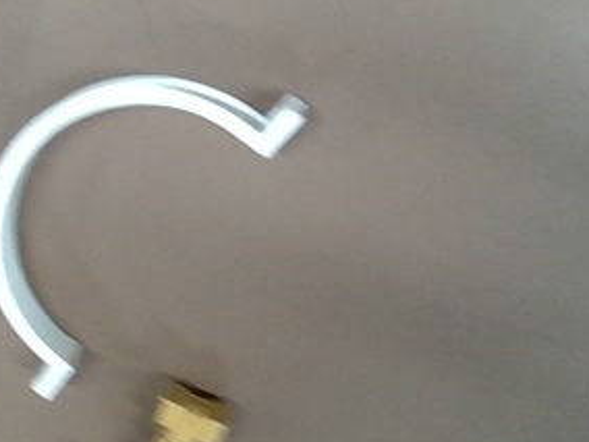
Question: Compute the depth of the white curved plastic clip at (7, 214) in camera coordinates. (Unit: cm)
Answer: 38.0cm

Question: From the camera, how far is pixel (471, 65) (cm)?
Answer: 37.7cm

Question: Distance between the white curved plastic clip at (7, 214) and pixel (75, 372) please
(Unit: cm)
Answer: 10.0cm

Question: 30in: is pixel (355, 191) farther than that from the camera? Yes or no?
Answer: no

